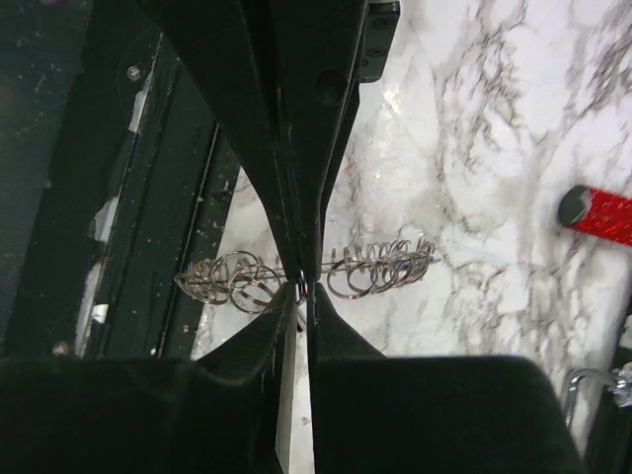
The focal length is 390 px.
1. From the camera's point of view, is the spot at pixel column 400, row 218 or the spot at pixel column 292, row 55 farther away?
the spot at pixel column 400, row 218
2. Give me the range from the camera to the spot at pixel column 275, row 145. [m] Roughly is fine.
around 0.11 m
3. In the actual world, the spot at pixel column 312, row 31 is how far from the spot at pixel column 374, row 49, in m? Roughly is fine.
around 0.06 m
4. The spot at pixel column 382, row 371 and the spot at pixel column 312, row 31: which one is nearer to the camera?
the spot at pixel column 382, row 371
